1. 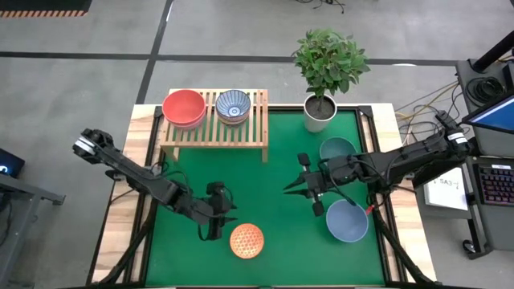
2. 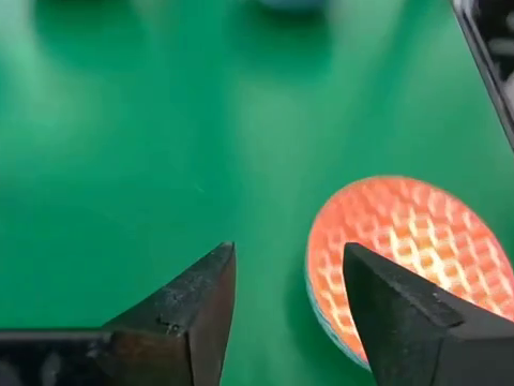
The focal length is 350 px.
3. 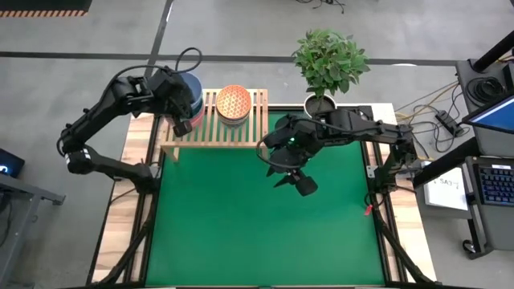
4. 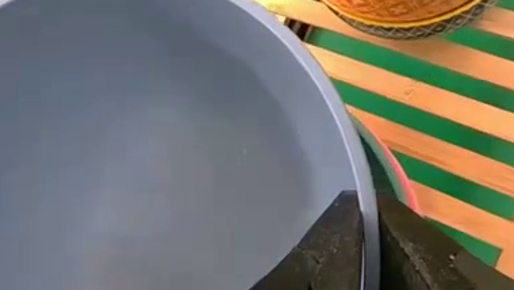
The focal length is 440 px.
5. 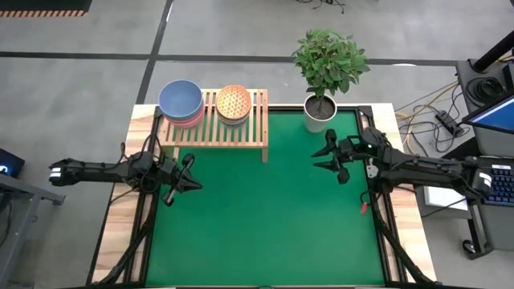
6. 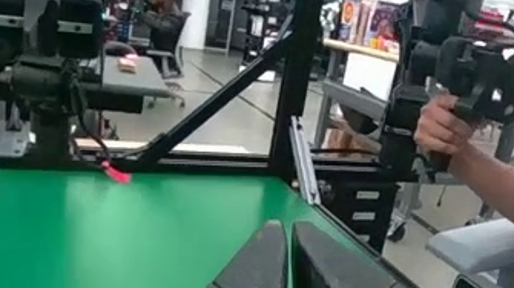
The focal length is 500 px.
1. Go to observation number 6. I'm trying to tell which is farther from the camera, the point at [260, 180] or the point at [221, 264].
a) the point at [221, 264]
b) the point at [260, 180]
b) the point at [260, 180]
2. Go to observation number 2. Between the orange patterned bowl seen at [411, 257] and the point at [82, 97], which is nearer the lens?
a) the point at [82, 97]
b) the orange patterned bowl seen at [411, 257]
b) the orange patterned bowl seen at [411, 257]
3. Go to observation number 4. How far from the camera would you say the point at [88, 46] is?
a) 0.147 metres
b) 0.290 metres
a) 0.147 metres
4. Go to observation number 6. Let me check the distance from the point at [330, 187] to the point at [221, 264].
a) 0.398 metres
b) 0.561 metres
a) 0.398 metres
